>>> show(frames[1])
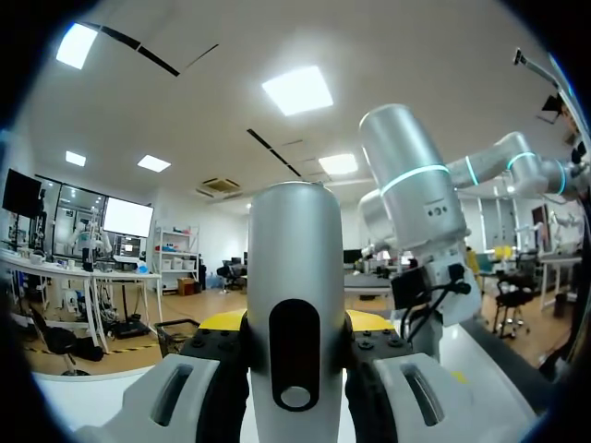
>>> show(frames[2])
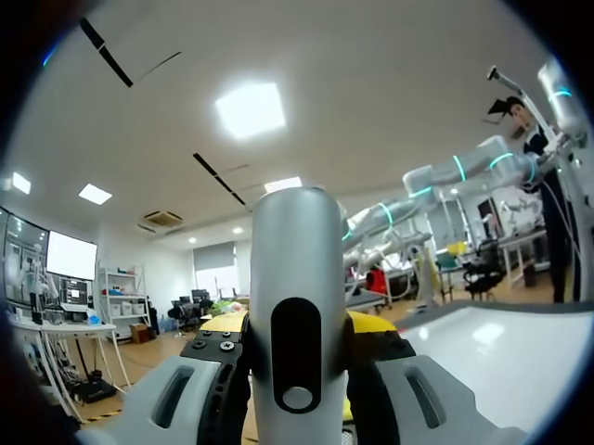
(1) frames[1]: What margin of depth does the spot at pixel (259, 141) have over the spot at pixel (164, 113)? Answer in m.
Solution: The gap is 0.91 metres.
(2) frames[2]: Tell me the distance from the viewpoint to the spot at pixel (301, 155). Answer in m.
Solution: The depth is 2.62 metres.
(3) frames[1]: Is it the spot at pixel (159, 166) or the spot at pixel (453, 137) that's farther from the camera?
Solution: The spot at pixel (159, 166) sits farther back.
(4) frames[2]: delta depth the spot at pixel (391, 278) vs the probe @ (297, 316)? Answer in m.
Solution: The spot at pixel (391, 278) is farther by 4.07 metres.
